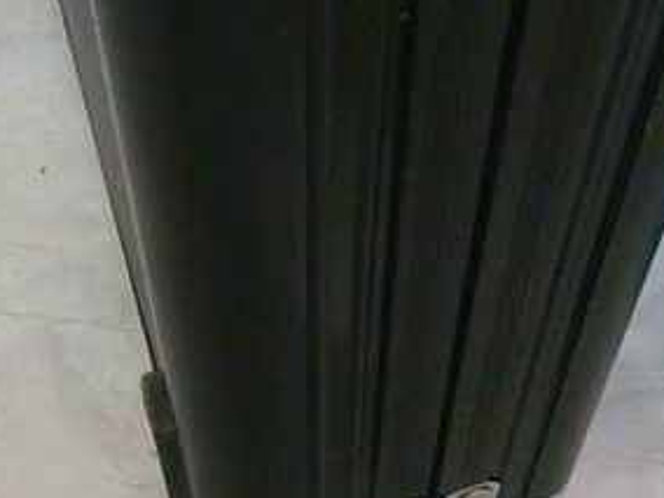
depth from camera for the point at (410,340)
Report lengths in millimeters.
107 millimeters
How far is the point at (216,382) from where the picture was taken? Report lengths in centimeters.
10.8 centimeters
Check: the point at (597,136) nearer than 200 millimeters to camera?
yep
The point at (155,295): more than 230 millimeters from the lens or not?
nope
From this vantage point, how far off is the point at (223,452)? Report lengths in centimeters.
11.8 centimeters
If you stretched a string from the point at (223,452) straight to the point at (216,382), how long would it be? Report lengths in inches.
0.6 inches
